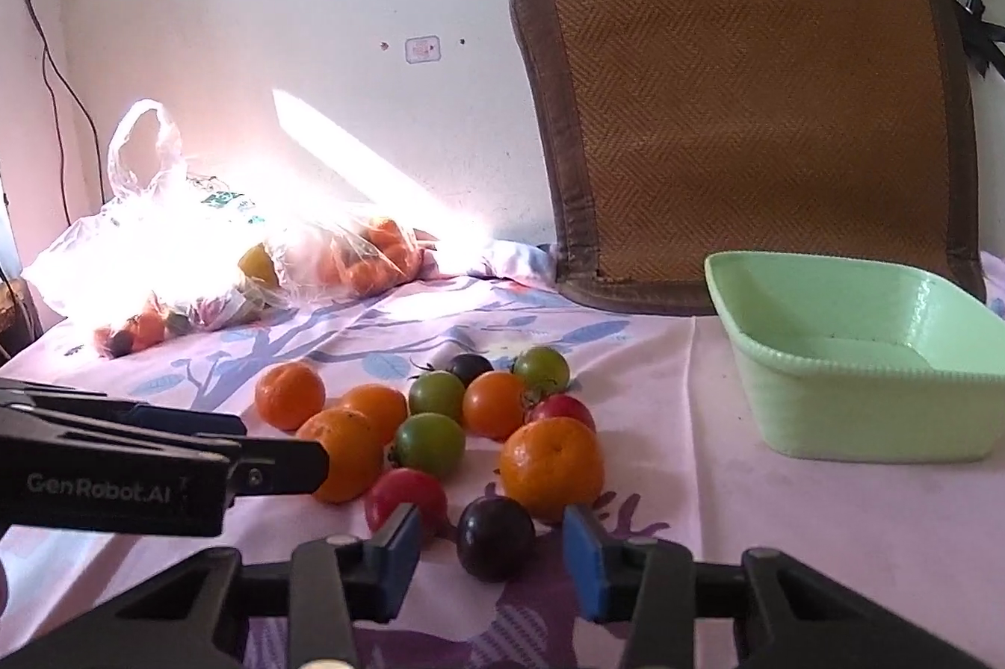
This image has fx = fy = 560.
Do you know how wide the dark tomato seen at (x=495, y=531) is?
[A] 2.0 in [B] 1.0 in [C] 3.9 in [D] 0.5 in
[B]
Tell me how far into the scene the brown woven cushion sits, measured from the camera.
[A] 3.9 in [B] 2.0 in [C] 13.9 in [D] 7.3 in
[C]
Depth check: which is nearer the camera, the red fruit seen at (x=558, y=402) or the dark tomato seen at (x=495, y=531)?
[A] the red fruit [B] the dark tomato
[B]
